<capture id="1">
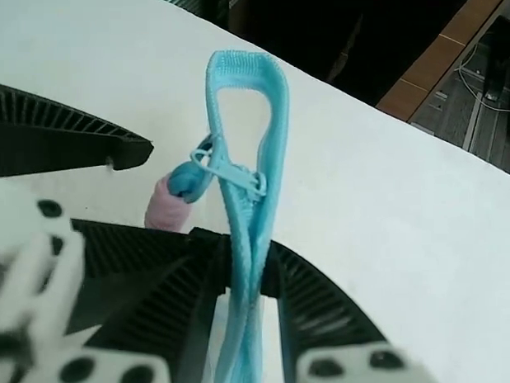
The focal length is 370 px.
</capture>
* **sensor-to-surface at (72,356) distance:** 8 centimetres
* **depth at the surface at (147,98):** 43 centimetres
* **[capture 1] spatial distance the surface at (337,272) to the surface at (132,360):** 31 centimetres
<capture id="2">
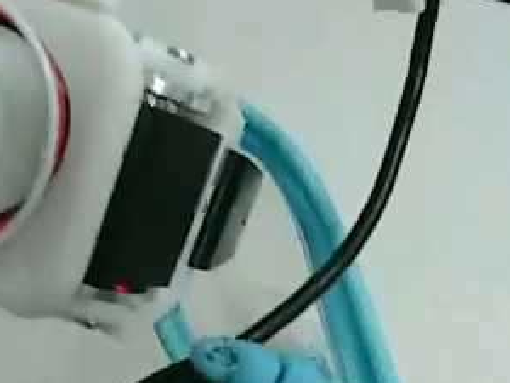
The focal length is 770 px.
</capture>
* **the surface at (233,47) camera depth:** 52 centimetres
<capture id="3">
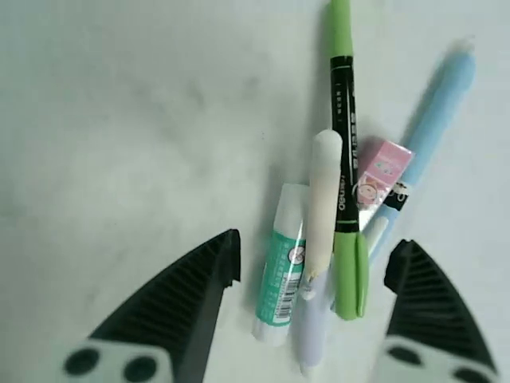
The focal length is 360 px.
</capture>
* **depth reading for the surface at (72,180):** 18 centimetres
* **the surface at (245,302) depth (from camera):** 21 centimetres
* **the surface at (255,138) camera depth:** 18 centimetres
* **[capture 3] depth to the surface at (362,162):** 18 centimetres
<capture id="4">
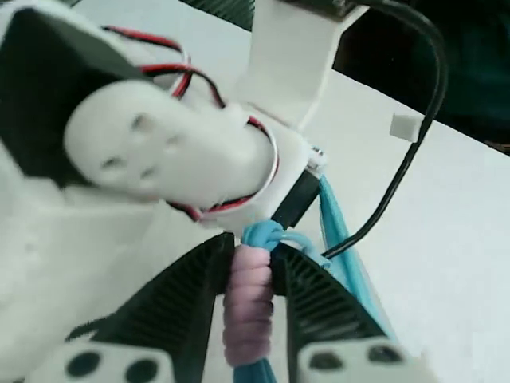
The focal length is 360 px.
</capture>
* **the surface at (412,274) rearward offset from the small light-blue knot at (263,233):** 25 centimetres
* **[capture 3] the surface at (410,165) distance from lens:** 18 centimetres
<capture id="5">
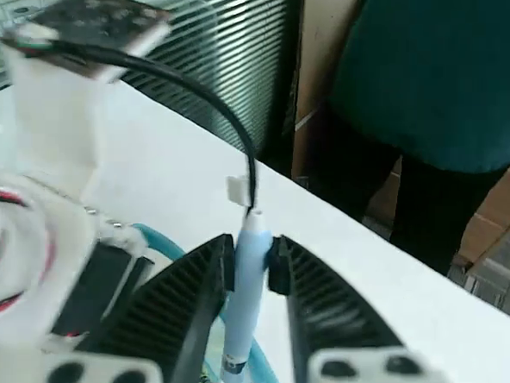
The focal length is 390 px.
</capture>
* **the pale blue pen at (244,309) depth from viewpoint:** 14 centimetres
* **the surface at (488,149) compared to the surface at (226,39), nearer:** The surface at (488,149)
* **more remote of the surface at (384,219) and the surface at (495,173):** The surface at (384,219)
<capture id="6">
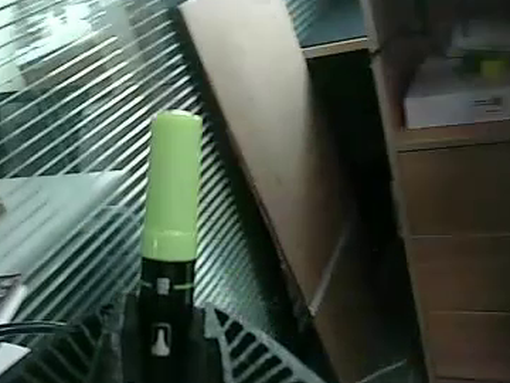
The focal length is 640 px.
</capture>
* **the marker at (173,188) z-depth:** 13 centimetres
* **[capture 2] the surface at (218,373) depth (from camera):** 13 centimetres
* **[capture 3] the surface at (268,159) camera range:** 18 centimetres
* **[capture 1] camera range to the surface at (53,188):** 35 centimetres
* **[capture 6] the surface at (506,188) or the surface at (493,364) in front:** The surface at (506,188)
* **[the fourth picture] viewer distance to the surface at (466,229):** 41 centimetres
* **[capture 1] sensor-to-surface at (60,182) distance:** 36 centimetres
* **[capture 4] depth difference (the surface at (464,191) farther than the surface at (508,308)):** 7 centimetres
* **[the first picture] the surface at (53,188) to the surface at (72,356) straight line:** 32 centimetres
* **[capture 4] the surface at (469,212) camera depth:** 42 centimetres
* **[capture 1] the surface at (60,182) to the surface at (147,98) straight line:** 14 centimetres
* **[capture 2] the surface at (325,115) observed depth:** 48 centimetres
